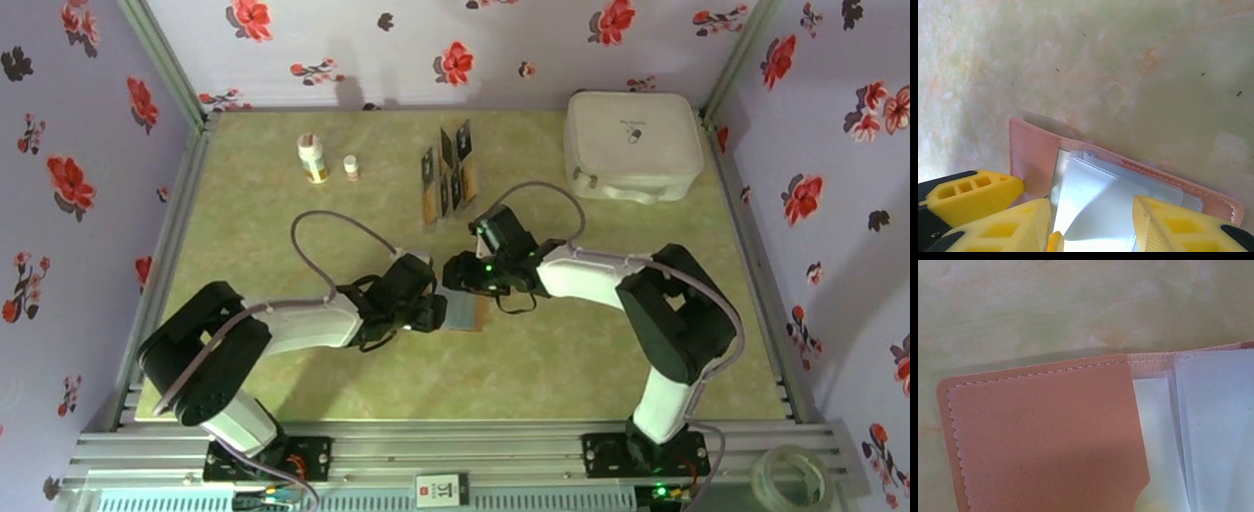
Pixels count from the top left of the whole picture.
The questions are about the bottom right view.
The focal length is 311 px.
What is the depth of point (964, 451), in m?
0.096
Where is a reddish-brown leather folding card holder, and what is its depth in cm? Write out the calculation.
Position in the image: (1042, 444)
Edges: (959, 509), (1149, 479)
Span in the image = sqrt((1149 - 959)^2 + (509 - 479)^2) = 192 px
Physical span ≈ 6.0 cm
Distance from the camera = focal length * physical span / span in the image = 311 * 6.0 / 192 = 9.7 cm
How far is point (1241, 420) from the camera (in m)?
0.110
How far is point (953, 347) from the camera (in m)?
0.101
